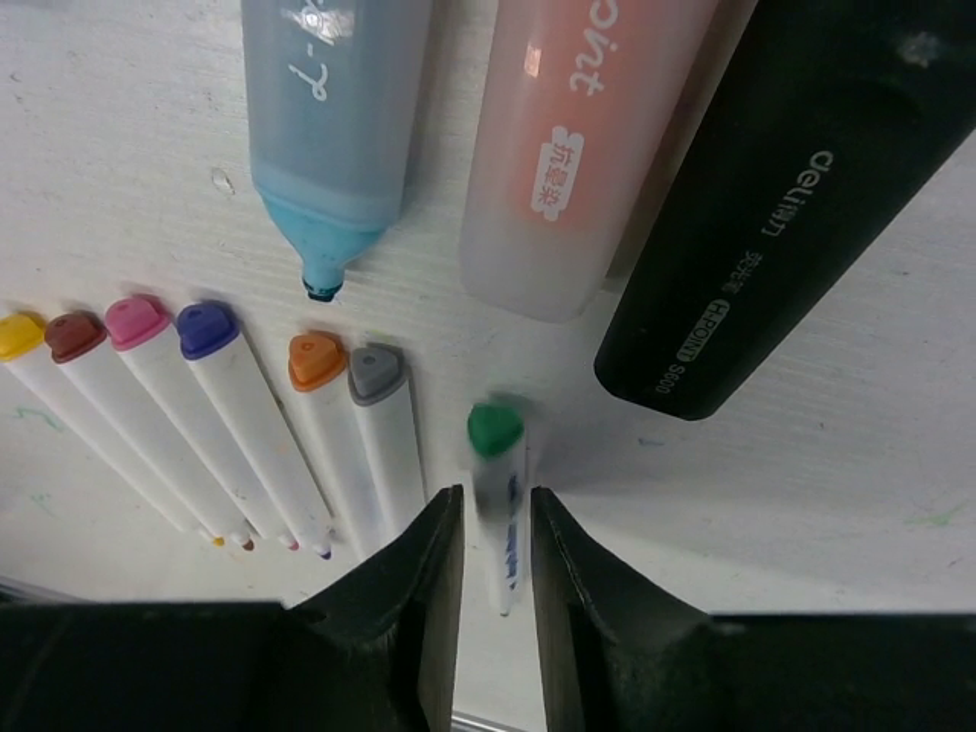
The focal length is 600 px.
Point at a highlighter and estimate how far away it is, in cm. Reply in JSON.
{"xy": [587, 77], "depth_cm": 6.7}
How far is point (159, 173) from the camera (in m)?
0.110
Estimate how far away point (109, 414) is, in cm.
16.0
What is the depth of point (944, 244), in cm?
8.5
